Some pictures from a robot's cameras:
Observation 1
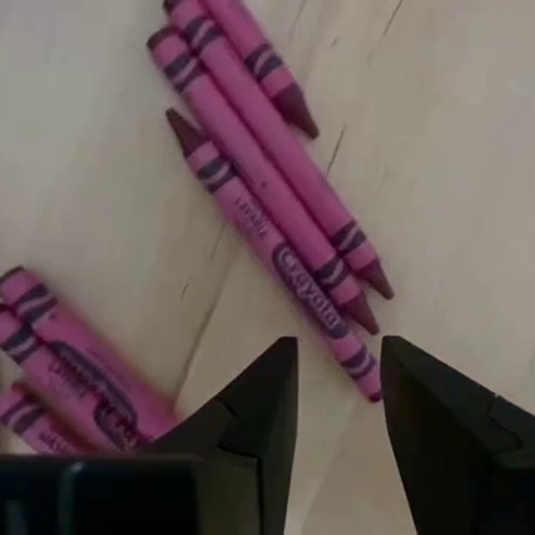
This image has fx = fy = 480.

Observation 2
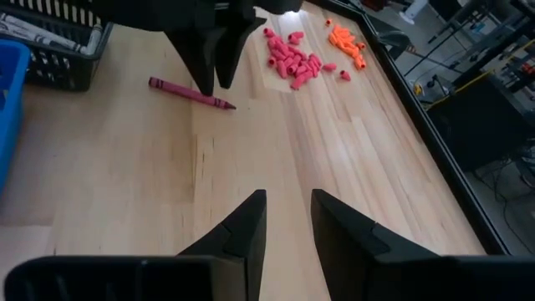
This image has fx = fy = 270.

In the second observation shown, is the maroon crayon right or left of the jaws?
left

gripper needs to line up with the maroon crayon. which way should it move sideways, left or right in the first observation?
left

